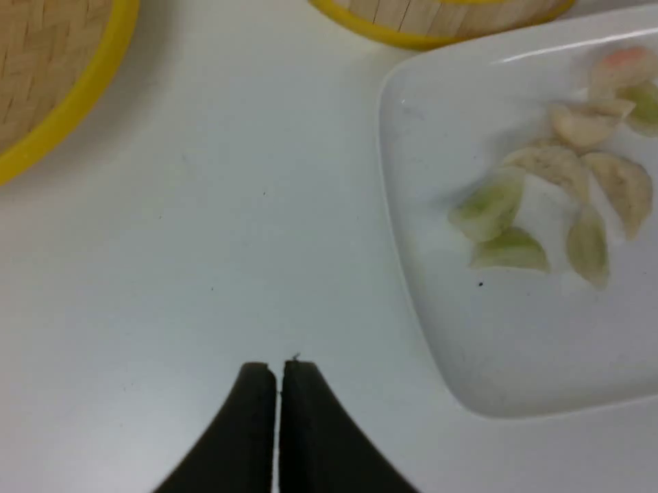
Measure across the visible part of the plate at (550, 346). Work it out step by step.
Actual span ≈ 23.3 cm
Edge pixels: (532, 28), (589, 406)
Span in the image = √((589 - 532)² + (406 - 28)²) = 382 px
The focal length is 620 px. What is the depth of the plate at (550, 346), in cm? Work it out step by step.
Depth = focal length × actual span / span in the image = 620 × 23.3 / 382 = 37.8 cm
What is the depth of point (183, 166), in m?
0.409
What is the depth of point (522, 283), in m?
0.378
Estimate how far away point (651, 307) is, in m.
0.377
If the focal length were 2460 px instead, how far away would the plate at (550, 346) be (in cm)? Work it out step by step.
Depth = focal length × actual span / span in the image = 2460 × 23.3 / 382 = 150.0 cm
